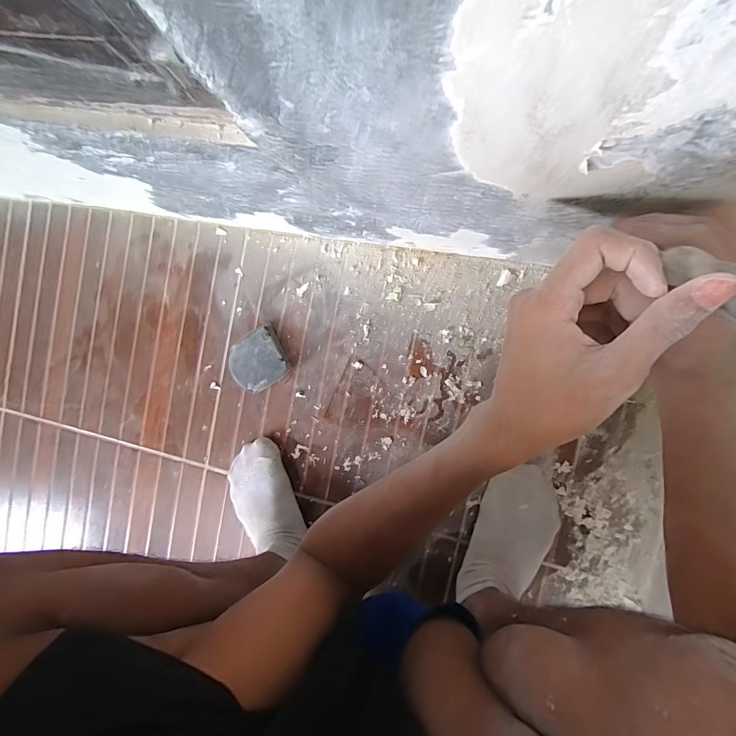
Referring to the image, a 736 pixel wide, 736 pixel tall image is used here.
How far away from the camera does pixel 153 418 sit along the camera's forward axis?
1.958ft

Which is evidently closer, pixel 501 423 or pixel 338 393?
pixel 501 423

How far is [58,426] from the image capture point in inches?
24.98

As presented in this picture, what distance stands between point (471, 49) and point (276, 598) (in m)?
0.346

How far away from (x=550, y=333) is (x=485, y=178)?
15.0 cm

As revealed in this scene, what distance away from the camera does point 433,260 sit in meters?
0.497

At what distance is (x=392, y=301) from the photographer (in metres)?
0.508

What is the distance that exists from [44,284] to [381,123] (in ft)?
2.383

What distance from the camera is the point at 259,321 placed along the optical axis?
1.807 feet

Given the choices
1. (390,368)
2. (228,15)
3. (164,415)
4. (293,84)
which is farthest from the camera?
(164,415)

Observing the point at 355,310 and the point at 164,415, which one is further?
the point at 164,415

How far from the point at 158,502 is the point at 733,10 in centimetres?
76.6

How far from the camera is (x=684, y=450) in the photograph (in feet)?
0.927

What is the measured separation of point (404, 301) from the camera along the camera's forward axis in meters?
0.506

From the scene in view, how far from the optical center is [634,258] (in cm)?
17.1

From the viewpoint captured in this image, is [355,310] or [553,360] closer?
[553,360]

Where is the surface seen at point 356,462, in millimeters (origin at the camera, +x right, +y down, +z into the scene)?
(-17, 139, 529)

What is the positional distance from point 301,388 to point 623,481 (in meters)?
0.455

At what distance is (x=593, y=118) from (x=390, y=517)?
0.928ft

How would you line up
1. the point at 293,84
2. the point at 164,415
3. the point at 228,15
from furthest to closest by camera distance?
the point at 164,415
the point at 293,84
the point at 228,15

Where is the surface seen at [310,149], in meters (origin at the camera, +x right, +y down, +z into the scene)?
(-0.043, -0.161, 0.265)

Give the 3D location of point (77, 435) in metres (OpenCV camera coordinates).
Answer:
(-0.506, 0.118, 0.624)

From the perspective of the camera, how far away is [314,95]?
20.4cm
